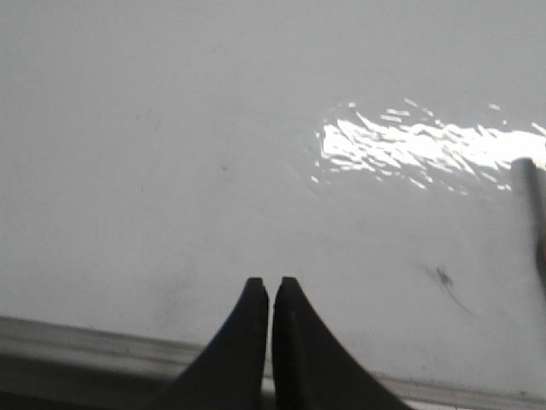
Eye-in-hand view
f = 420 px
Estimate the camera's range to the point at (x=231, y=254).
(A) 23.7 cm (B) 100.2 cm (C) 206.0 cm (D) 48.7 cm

A

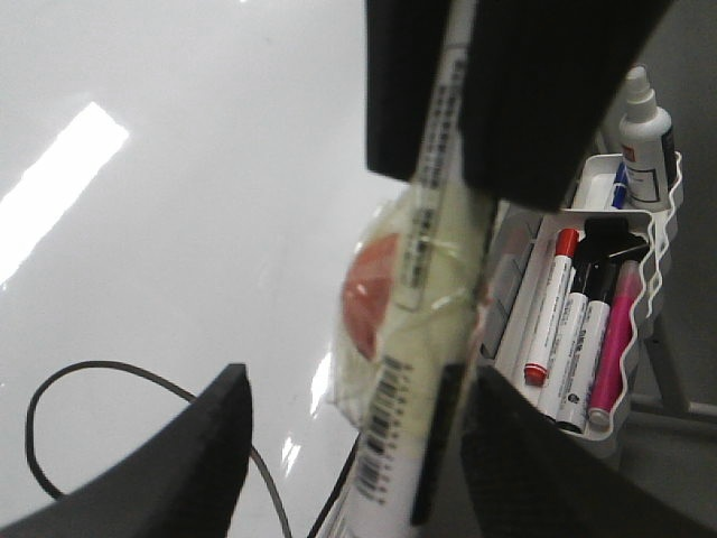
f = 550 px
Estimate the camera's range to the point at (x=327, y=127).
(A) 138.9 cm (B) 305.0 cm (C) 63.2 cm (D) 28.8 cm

D

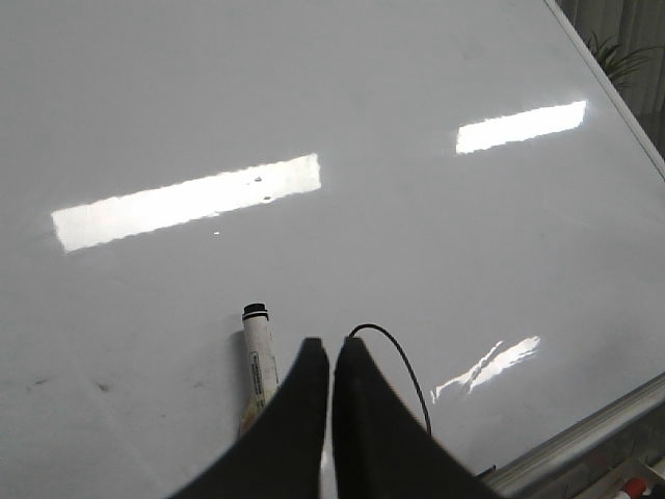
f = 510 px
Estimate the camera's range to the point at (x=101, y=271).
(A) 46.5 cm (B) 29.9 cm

B

